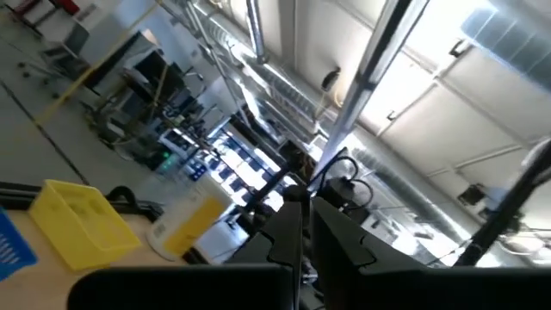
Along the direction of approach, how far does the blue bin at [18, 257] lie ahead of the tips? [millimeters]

About 147 millimeters

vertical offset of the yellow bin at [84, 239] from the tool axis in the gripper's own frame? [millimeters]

197 millimeters down

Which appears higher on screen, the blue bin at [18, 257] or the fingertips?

The fingertips

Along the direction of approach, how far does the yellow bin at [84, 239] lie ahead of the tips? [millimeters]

About 244 millimeters

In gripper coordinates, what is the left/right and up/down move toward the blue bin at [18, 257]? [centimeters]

29.2 centimeters left and 14.8 centimeters down

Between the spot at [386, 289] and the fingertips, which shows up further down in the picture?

The spot at [386, 289]

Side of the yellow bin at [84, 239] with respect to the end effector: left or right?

Left

